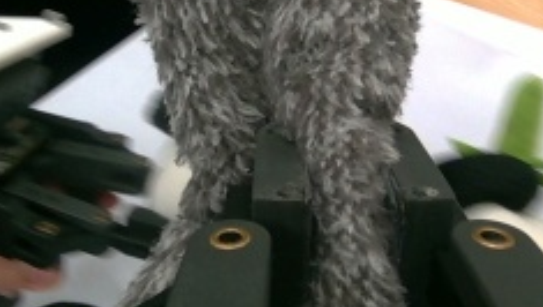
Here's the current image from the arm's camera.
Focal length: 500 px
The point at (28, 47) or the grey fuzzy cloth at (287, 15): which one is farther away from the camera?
point at (28, 47)
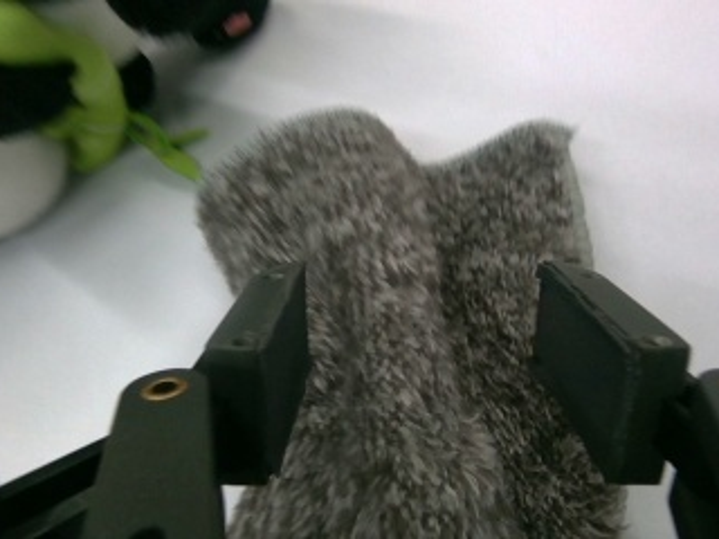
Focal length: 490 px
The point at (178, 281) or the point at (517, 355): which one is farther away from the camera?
point at (178, 281)
